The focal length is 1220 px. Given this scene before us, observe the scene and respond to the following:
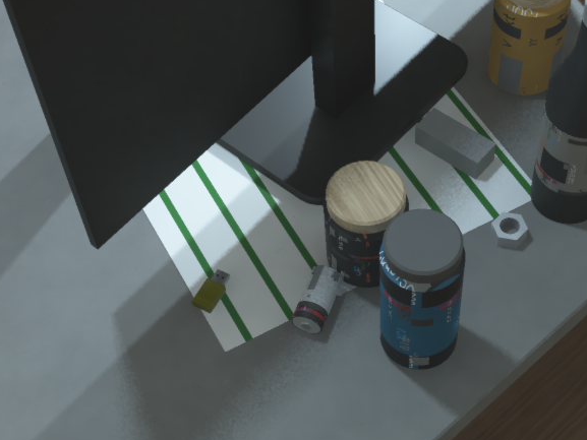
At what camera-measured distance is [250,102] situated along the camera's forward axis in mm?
1009

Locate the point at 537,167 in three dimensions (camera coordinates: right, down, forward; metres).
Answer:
(0.198, -0.043, 0.998)

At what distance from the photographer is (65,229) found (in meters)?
1.052

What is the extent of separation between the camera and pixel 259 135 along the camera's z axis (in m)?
1.083

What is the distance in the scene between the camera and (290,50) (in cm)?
101.4

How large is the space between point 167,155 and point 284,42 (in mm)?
140

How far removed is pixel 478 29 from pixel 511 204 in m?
0.202

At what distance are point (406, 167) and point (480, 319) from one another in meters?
0.162

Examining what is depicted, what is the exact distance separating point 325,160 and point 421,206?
0.094 m

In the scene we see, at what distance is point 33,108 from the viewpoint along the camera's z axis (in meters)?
1.132

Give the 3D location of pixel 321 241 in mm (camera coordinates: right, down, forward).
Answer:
(24, 18, 1028)

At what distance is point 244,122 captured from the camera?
43.03 inches

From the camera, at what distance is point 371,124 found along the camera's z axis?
1083 millimetres

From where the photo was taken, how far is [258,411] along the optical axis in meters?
0.944

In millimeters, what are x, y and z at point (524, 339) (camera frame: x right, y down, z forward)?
(181, 94, 965)

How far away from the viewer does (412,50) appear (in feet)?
3.703

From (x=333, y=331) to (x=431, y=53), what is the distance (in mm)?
299
